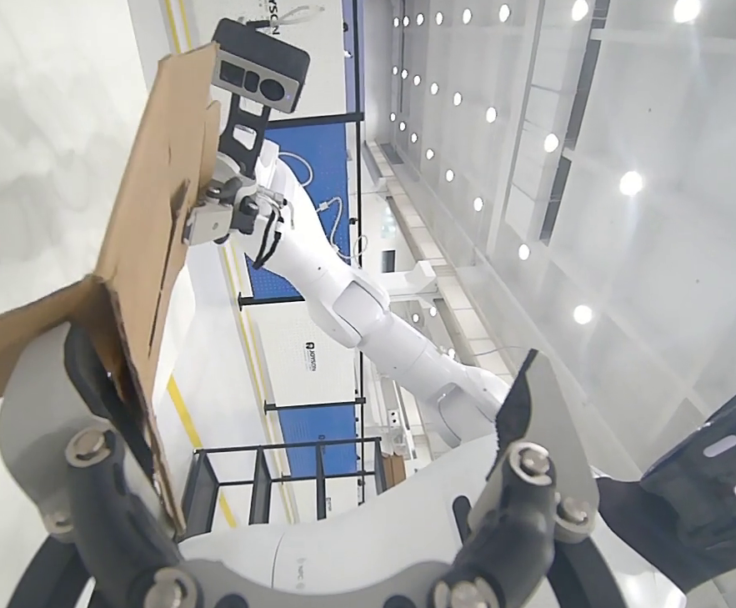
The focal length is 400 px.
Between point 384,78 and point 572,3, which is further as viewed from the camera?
point 384,78

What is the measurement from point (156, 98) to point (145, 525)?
11.6cm

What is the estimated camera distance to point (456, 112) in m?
6.221

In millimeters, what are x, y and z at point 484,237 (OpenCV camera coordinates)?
(1635, -932, 5919)

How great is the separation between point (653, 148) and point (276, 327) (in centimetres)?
351.6

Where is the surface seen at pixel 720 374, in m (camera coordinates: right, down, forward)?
(2.668, 0.526, 3.146)

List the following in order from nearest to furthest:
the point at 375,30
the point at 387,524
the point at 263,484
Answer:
1. the point at 387,524
2. the point at 263,484
3. the point at 375,30

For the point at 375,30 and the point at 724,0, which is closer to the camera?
the point at 724,0

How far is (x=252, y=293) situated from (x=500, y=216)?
11.636 ft

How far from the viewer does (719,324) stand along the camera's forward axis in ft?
10.277

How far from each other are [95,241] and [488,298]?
18.850ft

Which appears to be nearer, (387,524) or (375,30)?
(387,524)

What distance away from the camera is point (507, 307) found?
5527 mm

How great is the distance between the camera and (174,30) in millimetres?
2454

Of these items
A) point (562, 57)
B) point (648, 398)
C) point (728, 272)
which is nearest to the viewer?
point (728, 272)

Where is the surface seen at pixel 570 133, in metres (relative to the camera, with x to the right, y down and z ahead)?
(2.112, -1.783, 4.477)

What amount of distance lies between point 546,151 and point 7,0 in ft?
16.739

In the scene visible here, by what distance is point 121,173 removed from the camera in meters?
0.484

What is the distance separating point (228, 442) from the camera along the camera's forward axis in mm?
2801

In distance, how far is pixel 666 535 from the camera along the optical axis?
44.8 centimetres

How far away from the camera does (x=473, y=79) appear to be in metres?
5.803

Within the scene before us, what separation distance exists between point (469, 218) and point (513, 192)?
963mm

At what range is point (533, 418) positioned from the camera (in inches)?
3.77
